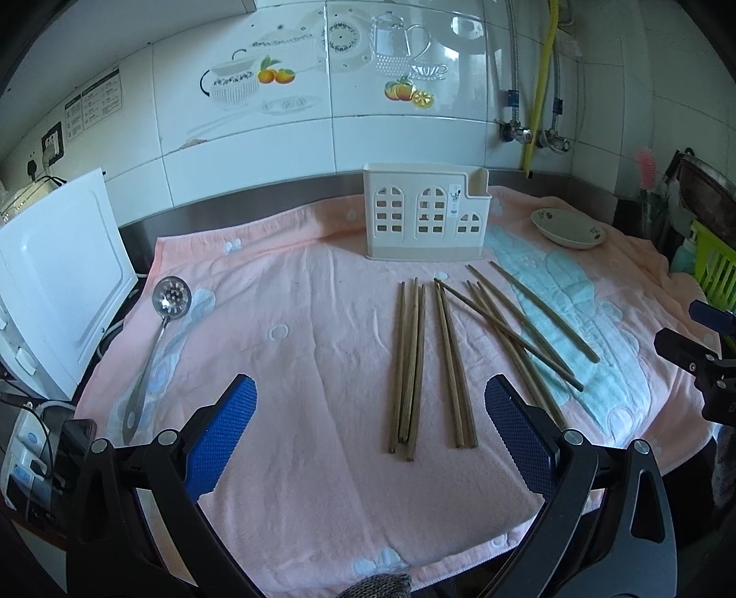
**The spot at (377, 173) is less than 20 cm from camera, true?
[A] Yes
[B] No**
B

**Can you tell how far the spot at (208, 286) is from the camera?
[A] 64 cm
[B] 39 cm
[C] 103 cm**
B

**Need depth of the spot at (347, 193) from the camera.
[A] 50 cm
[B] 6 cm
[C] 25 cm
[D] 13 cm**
A

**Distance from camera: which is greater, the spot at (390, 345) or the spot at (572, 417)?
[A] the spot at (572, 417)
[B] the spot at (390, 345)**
B

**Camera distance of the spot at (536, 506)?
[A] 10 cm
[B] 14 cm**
B

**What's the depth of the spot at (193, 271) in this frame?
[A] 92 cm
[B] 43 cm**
B

